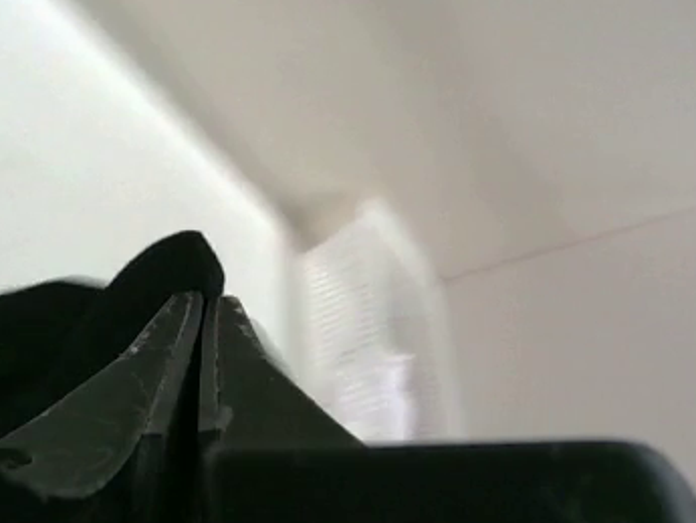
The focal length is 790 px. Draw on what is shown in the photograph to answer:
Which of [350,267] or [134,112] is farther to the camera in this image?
[350,267]

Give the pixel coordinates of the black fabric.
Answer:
(172, 271)

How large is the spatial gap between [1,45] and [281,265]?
0.443 meters

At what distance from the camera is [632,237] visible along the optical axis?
1.061m

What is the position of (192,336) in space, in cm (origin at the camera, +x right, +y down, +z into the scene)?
(-2.3, 1.1, 11.7)

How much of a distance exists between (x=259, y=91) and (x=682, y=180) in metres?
0.517

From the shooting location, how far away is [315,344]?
0.934 m

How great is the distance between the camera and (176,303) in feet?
0.443

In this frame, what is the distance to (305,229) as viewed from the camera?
100.6 centimetres

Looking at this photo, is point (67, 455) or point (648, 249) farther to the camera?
point (648, 249)

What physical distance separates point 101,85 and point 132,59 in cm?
7.6

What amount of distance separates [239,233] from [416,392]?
1.219ft

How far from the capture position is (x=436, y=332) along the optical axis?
1115 mm

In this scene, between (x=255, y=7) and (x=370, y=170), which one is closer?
(x=255, y=7)

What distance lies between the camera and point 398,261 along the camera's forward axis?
3.518ft

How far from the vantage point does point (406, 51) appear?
30.67 inches

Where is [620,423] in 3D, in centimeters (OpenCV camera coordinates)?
(31.0, 18.6, 97.4)

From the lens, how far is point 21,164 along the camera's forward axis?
54.8cm
